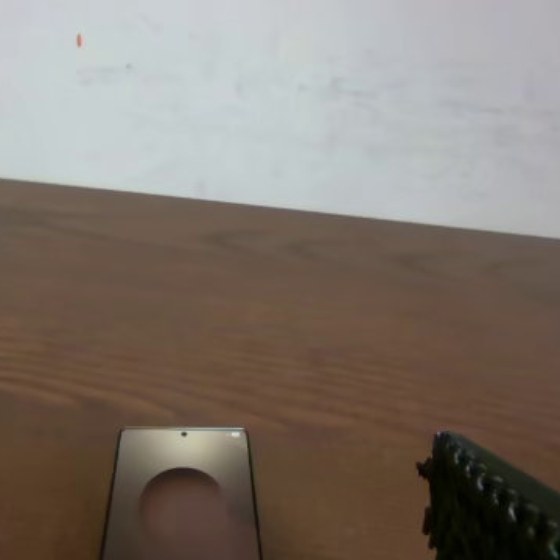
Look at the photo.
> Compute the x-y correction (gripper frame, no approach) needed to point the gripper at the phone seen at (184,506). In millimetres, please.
left 16 mm, then down 153 mm
